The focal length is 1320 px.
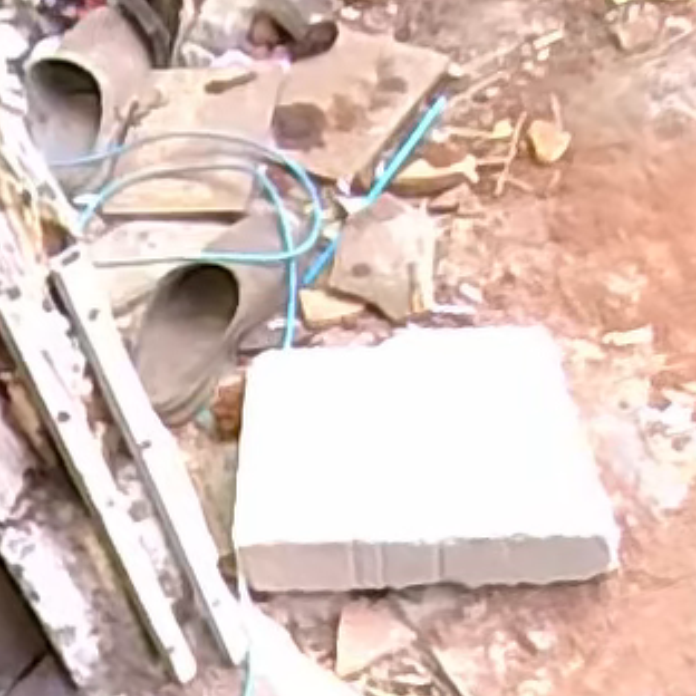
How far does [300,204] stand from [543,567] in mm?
540

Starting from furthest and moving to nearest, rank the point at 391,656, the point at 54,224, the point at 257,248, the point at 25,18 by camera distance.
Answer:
1. the point at 25,18
2. the point at 257,248
3. the point at 391,656
4. the point at 54,224

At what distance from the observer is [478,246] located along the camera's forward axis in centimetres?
127.9

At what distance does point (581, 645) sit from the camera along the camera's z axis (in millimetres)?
967

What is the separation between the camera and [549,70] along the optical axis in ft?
4.805

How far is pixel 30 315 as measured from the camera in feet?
2.198

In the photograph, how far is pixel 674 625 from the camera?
0.972m

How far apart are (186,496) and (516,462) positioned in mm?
255

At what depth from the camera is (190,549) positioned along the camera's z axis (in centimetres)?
86.8

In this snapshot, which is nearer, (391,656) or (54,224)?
(54,224)

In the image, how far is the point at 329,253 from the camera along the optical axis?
1256 millimetres

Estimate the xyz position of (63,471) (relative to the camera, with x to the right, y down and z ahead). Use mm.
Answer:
(-165, 72, 760)

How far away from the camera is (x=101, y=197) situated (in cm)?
138.2

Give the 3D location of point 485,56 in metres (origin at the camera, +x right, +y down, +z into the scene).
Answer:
(0.151, -0.317, 1.493)

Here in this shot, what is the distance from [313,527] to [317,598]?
0.089 meters

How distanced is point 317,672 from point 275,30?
82.7 cm

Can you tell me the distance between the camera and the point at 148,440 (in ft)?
2.539

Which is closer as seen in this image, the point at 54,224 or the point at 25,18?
the point at 54,224

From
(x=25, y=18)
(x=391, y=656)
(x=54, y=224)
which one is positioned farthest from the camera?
(x=25, y=18)

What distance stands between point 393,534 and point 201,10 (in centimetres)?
81.7

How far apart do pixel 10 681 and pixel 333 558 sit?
0.256 meters

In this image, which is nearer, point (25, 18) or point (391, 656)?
point (391, 656)

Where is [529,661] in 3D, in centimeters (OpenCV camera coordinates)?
(13.5, 23.2, 95.7)
